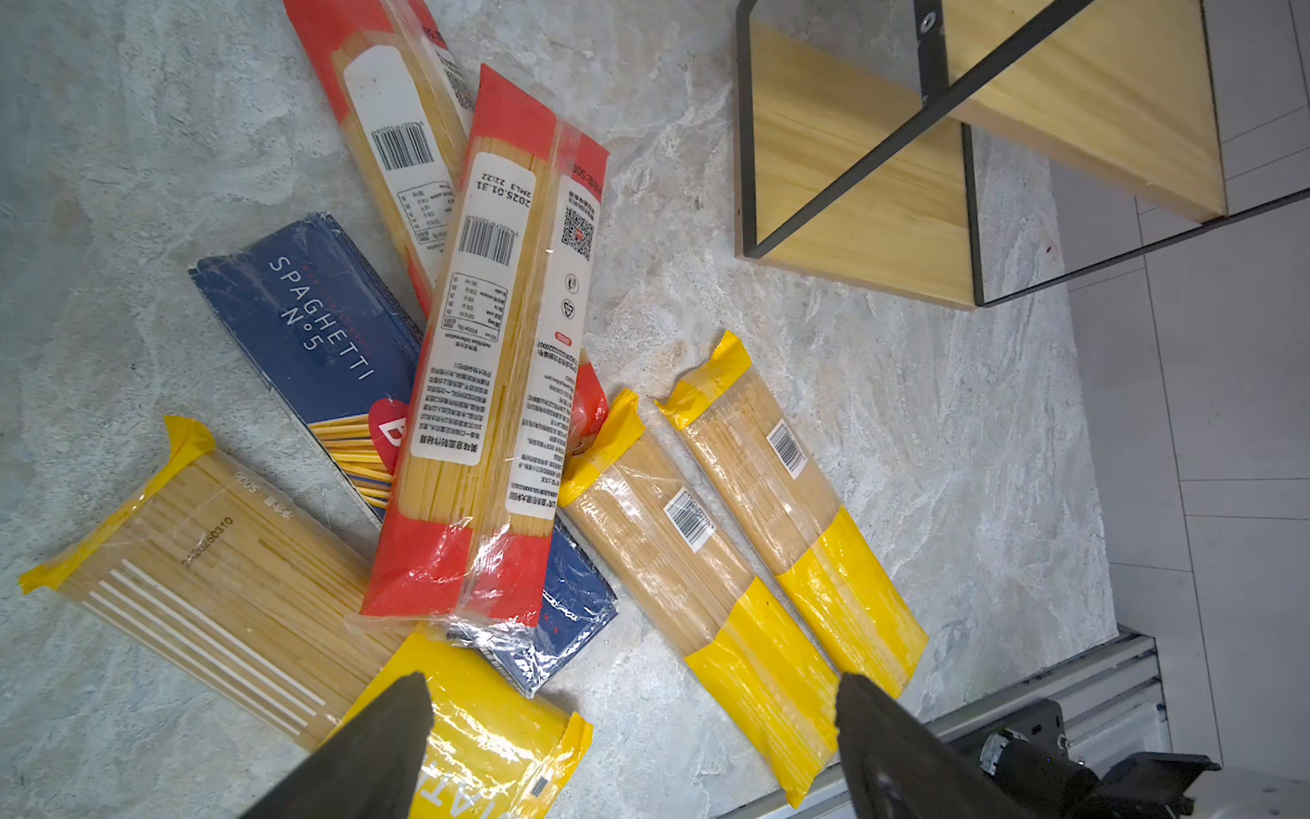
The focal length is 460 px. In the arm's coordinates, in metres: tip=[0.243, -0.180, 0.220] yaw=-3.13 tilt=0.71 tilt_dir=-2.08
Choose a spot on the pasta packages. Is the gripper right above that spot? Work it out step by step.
Pasta packages: pixel (496, 354)
Where the gripper would land: (521, 568)
Error right in the picture: about -0.017 m
Error up in the picture: about 0.106 m
Picture right, in the arm's axes = (cos(yaw), sin(yaw)) = (cos(-3.13), sin(-3.13)) = (-1.000, -0.012)
Picture up, in the arm's axes = (-sin(yaw), cos(yaw)) = (0.012, -1.000)
Move = error right * picture right + error up * picture up = -0.017 * (-1.000, -0.012) + 0.106 * (0.012, -1.000) = (0.018, -0.106) m
Goal = tip + move = (0.243, -0.180) + (0.018, -0.106) = (0.261, -0.286) m
Distance to move = sqrt(0.018^2 + (-0.106)^2) = 0.108 m
Lined up (within 0.02 m)? 0.108 >= 0.02, so no
